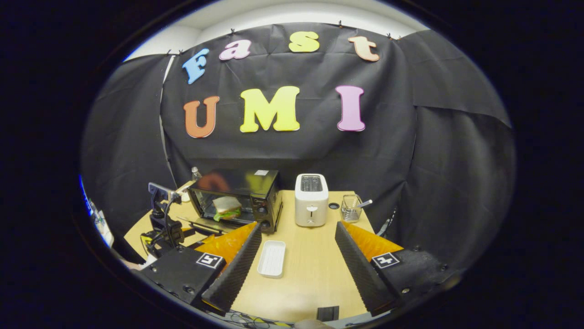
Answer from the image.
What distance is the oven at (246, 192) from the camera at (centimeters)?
43.6

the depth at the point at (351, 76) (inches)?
24.2

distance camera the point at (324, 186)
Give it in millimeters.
536

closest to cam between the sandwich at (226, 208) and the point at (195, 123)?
sandwich at (226, 208)

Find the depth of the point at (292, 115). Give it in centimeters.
73.5

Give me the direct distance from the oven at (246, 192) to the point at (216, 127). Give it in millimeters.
613

